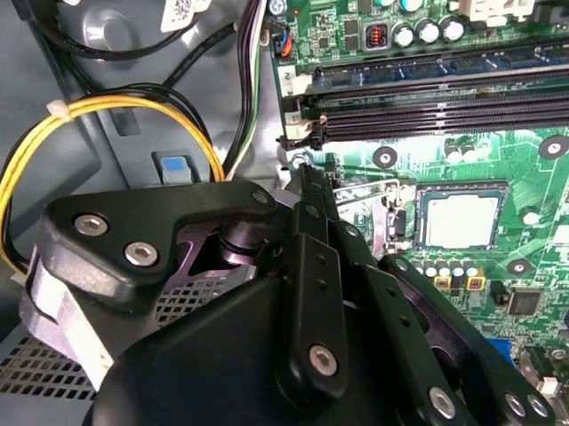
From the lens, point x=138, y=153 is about 21.1 centimetres away.
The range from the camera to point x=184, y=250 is 10.0 centimetres.
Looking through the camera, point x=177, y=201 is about 9.3 centimetres away.
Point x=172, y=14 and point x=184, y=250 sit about 6.0 centimetres from each other.
